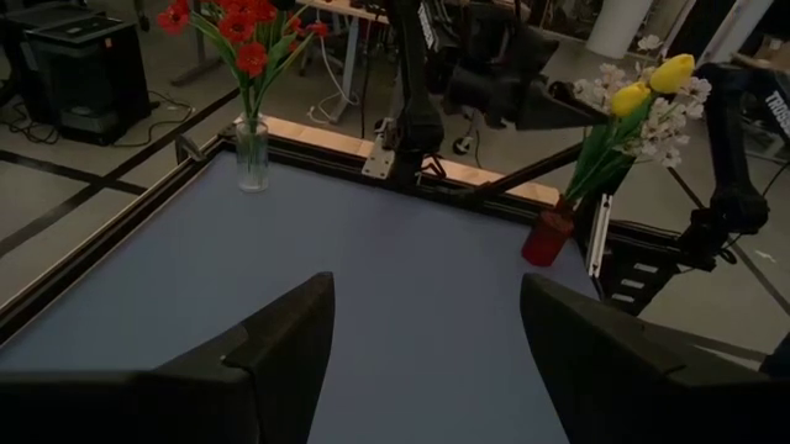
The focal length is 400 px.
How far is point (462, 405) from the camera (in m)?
0.461
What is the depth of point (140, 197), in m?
0.606
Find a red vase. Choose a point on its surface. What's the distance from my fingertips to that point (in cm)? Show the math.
Where the fingertips would meet: at (434, 295), depth ~ 11.0 cm
Red vase: at (547, 237), depth ~ 66.2 cm
Ahead = object depth - fingertip depth = 66.2 - 11.0 = 55.2 cm
Right of the fingertips ~ 23.9 cm
Down from the fingertips ~ 0.1 cm
Total distance = sqrt(ahead**2 + right**2 + down**2) = sqrt(55.2**2 + 23.9**2 + 0.1**2) = 60.2 cm
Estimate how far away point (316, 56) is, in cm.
363.7
